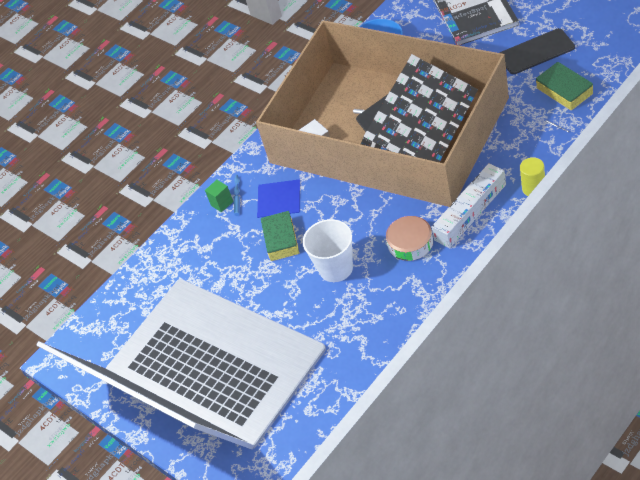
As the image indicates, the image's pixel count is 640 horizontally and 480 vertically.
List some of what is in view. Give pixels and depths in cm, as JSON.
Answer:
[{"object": "tile", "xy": [278, 198], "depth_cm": 246.3}, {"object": "sponge", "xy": [564, 85], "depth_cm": 246.8}]

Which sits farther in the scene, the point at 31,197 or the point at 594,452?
the point at 31,197

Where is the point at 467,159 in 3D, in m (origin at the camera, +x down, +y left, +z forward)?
(-0.153, -0.280, 2.379)

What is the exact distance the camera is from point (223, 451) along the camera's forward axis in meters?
2.13

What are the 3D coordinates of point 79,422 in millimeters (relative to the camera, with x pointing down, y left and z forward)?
(469, 618, 3214)

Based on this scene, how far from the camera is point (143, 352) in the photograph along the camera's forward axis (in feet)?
7.47

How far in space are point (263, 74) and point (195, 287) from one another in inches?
65.48

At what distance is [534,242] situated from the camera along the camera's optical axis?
2.02 m

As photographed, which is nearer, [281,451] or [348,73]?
[281,451]

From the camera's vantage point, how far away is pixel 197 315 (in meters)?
2.31

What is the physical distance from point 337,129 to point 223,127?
4.215 ft

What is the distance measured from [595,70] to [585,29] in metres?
0.12

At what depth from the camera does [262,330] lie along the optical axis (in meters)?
2.26

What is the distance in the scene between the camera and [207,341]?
2.27 metres

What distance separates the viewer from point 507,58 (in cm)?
257.5

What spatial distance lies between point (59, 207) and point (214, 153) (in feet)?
1.59

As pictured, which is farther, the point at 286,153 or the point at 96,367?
the point at 286,153

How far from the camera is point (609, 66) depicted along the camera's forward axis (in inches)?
99.11
